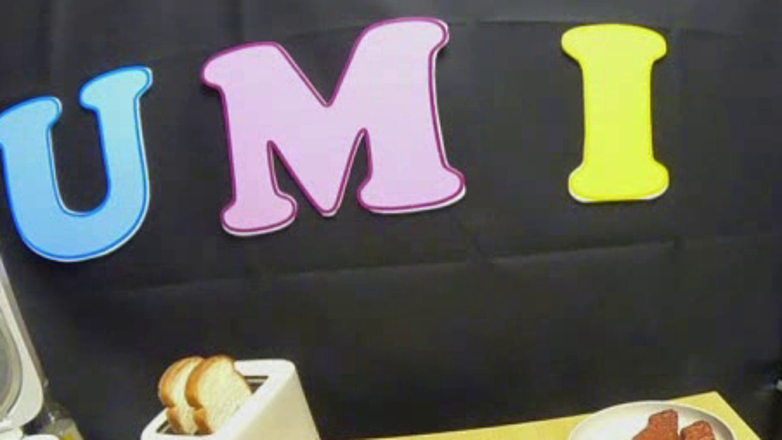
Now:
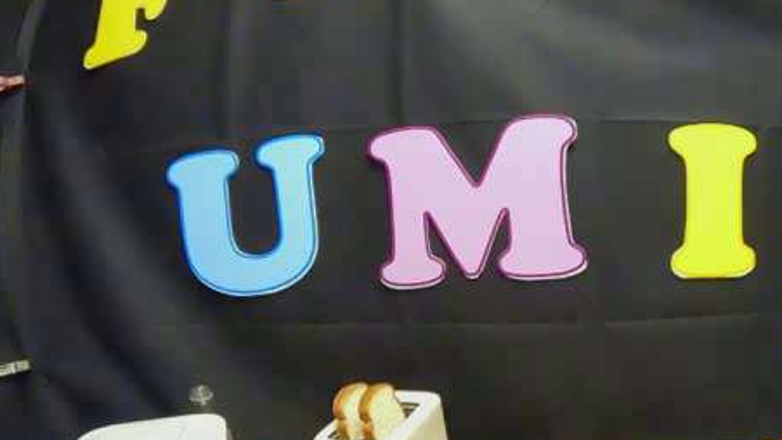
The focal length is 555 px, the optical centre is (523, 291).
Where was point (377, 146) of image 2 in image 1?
[211, 69]
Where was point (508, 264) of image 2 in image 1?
[371, 195]
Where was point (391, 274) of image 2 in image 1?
[233, 219]
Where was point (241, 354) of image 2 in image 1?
[73, 331]
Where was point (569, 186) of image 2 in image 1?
[440, 98]
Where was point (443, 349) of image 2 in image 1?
[299, 304]
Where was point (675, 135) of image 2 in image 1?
[569, 37]
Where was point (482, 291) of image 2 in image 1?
[342, 231]
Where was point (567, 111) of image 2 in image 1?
[437, 13]
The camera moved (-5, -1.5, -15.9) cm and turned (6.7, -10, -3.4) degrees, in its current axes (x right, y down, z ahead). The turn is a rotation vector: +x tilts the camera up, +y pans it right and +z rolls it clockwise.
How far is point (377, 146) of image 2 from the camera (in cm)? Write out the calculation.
Same point in image 1: (211, 69)
Lens distortion: too large to triangulate
Depth by eye ≈ 90.9 cm
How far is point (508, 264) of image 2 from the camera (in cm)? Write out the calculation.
Same point in image 1: (371, 195)
Lens distortion: too large to triangulate
Depth by eye ≈ 94.5 cm
